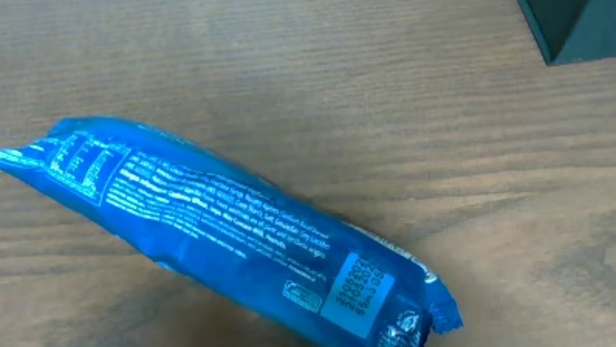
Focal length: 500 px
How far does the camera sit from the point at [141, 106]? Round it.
Approx. 25cm
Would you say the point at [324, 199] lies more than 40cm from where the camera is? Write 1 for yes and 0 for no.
0
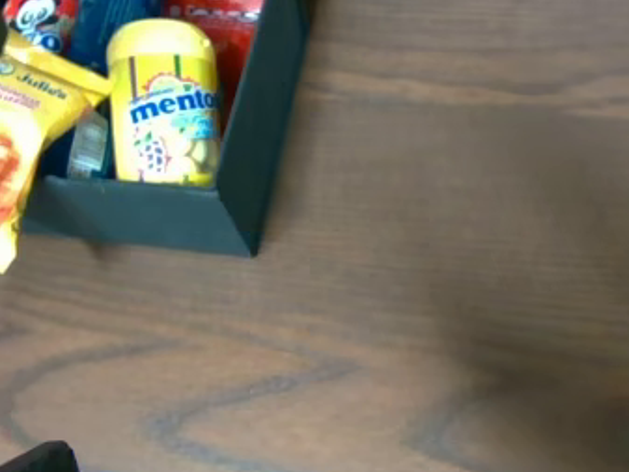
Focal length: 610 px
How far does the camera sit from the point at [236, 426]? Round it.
Approx. 32cm
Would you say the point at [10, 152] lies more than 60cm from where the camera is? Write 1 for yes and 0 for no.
0
